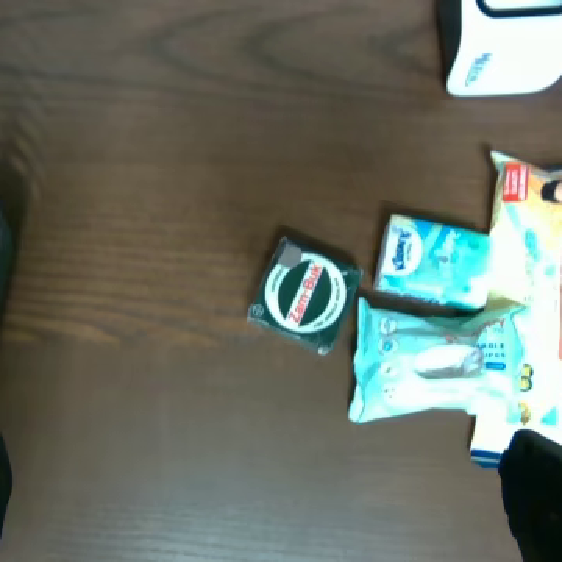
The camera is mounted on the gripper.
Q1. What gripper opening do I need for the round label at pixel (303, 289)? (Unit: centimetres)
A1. about 5.5 centimetres

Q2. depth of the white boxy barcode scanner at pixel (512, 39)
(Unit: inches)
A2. about 13.8 inches

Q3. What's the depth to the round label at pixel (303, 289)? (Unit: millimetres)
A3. about 351 millimetres

